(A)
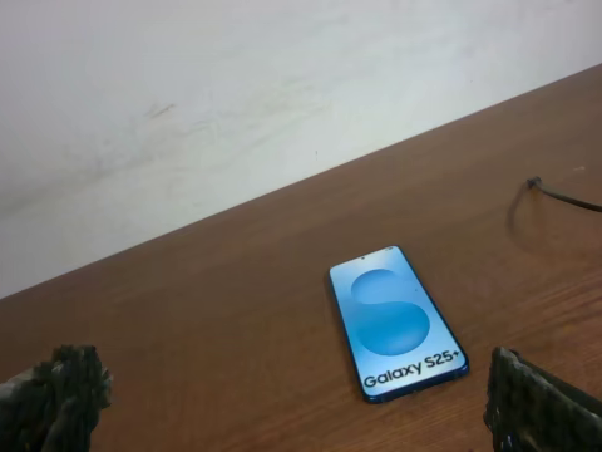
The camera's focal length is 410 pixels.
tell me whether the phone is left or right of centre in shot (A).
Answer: right
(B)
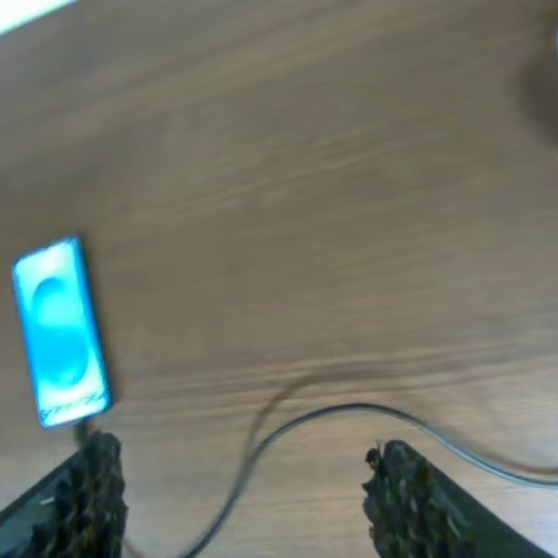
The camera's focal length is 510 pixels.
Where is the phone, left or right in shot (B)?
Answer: left
